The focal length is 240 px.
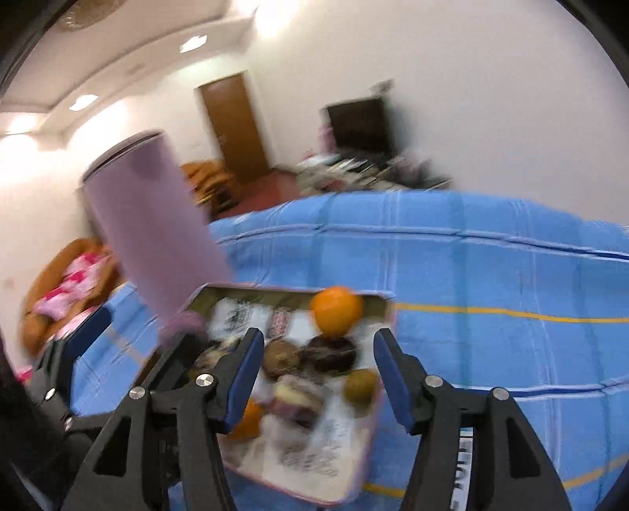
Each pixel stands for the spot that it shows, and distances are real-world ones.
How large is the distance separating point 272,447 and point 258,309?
14.3cm

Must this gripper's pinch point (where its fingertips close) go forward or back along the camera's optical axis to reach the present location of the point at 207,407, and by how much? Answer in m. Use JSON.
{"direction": "back", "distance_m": 0.065}

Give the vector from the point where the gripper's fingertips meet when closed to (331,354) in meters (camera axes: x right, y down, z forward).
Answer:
(0.009, 0.022, 0.034)

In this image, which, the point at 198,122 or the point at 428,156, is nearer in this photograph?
the point at 428,156

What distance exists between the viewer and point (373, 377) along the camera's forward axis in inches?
5.95

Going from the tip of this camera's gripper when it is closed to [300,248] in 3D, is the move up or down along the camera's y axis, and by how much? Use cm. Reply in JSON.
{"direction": "up", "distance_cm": 6.4}

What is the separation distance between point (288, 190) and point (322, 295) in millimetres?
3183

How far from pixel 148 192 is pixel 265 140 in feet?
14.316

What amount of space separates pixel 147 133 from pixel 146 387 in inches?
9.41

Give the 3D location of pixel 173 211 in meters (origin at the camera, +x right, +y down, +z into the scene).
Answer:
(-0.155, -0.064, 0.222)

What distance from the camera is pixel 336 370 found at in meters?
0.161

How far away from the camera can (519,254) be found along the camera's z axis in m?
0.187

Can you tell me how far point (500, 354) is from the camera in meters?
0.147

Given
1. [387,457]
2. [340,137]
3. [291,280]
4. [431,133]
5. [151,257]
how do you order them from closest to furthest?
[387,457]
[151,257]
[291,280]
[431,133]
[340,137]

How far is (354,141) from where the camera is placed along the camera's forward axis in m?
1.723

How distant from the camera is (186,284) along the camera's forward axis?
0.252 metres

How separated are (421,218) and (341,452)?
9.23 inches

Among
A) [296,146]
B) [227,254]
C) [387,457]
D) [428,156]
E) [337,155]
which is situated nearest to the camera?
[387,457]

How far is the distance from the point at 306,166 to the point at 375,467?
2265 mm

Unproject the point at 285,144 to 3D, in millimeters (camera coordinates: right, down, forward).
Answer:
(-478, -1935, 3335)

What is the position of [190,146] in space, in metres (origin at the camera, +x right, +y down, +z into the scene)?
(-2.145, -2.095, 3.280)

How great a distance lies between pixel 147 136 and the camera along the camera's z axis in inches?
6.90

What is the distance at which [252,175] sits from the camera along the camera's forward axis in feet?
13.214

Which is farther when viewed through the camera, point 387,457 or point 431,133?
point 431,133

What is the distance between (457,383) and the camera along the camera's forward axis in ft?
0.473

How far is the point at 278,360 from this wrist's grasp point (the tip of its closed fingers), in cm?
6.4

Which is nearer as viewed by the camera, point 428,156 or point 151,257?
point 151,257
